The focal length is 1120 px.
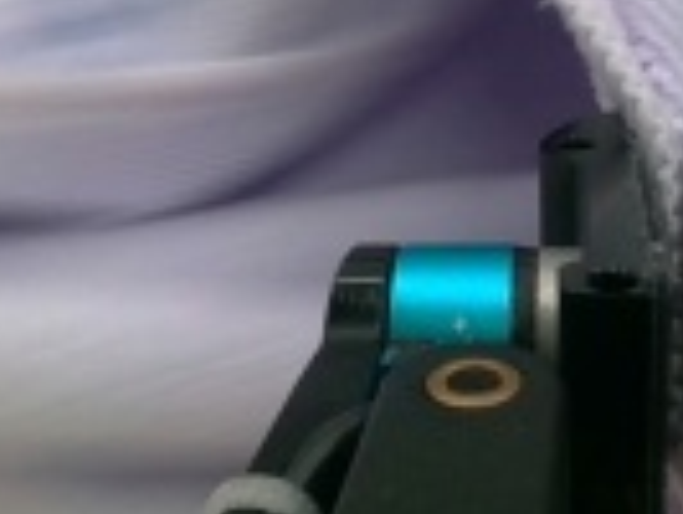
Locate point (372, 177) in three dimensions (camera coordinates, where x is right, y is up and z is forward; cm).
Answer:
(0.6, 1.4, 19.0)

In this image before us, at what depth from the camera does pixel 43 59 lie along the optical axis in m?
0.197

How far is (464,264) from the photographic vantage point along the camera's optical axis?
0.282 feet

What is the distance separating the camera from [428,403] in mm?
70

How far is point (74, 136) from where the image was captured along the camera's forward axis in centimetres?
18.6

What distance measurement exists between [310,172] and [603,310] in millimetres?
116

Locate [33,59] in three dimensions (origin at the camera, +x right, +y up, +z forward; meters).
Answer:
(-0.051, 0.034, 0.197)

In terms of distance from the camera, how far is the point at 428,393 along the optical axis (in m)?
0.071

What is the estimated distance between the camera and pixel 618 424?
80 mm

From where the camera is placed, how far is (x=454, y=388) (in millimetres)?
72

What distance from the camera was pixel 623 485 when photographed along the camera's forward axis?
8.1 cm

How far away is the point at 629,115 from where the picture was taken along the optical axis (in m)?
0.100

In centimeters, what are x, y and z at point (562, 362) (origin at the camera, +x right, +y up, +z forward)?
(1.6, -0.8, 8.0)
